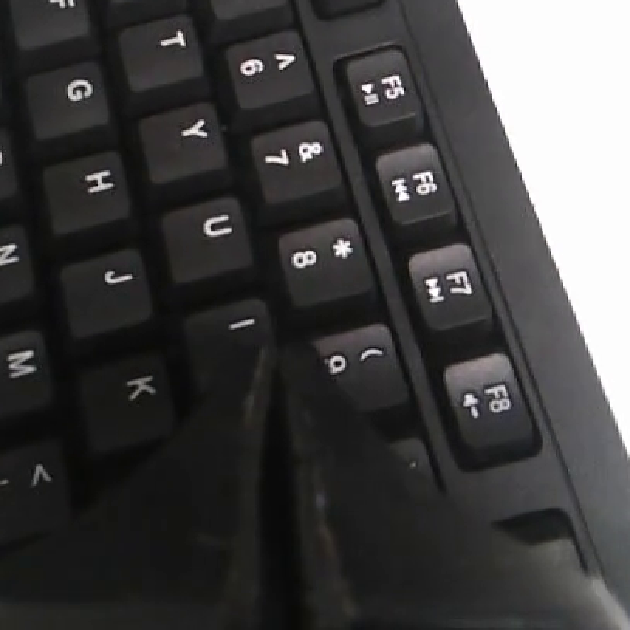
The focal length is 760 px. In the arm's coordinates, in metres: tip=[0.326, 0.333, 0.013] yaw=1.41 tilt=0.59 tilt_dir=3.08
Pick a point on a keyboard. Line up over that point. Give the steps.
Keyboard: pixel (82, 197)
Where the gripper would land: (275, 440)
Offset right in the picture ~ -0.035 m
Offset up in the picture ~ 0.041 m
Picture right, in the arm's axes = (cos(yaw), sin(yaw)) = (cos(1.41), sin(1.41)) = (0.160, 0.987)
Picture up, in the arm's axes = (-sin(yaw), cos(yaw)) = (-0.987, 0.160)
Move = offset right * picture right + offset up * picture up = -0.035 * (0.160, 0.987) + 0.041 * (-0.987, 0.160) = (-0.046, -0.028) m
Target = tip + move = (0.326, 0.333) + (-0.046, -0.028) = (0.280, 0.305) m
Distance to move = sqrt((-0.046)**2 + (-0.028)**2) = 0.054 m
Lined up before moving (within 0.02 m)? 0.054 >= 0.02, so no
